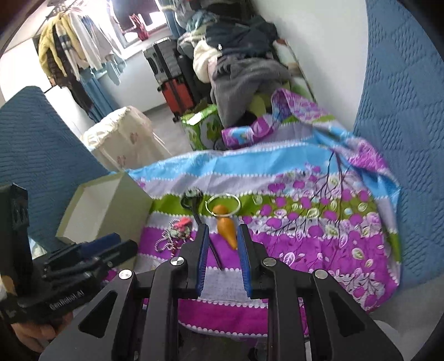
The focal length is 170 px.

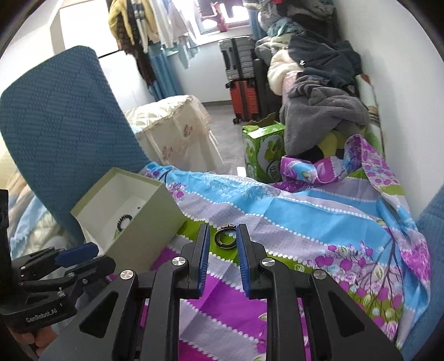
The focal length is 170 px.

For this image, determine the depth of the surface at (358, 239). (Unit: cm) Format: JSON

{"value_cm": 22.1}

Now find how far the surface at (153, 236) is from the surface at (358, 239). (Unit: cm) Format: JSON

{"value_cm": 36.8}

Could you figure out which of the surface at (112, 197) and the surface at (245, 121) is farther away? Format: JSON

{"value": "surface at (245, 121)"}

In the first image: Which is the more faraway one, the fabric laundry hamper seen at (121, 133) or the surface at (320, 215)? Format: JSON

{"value": "fabric laundry hamper seen at (121, 133)"}

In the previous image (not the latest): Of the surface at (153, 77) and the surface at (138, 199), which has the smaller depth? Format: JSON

{"value": "surface at (138, 199)"}

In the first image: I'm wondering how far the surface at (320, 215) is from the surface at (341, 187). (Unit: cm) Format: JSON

{"value_cm": 7.2}

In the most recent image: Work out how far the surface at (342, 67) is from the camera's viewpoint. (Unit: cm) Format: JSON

{"value_cm": 43.1}

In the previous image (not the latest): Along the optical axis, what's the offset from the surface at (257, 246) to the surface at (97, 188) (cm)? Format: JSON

{"value_cm": 27.9}

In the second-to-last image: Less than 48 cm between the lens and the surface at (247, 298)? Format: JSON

{"value": true}

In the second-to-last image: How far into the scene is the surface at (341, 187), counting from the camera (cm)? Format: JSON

{"value_cm": 25.8}

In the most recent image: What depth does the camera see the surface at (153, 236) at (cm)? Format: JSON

{"value_cm": 27.1}

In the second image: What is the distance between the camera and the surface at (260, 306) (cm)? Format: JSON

{"value_cm": 19.9}

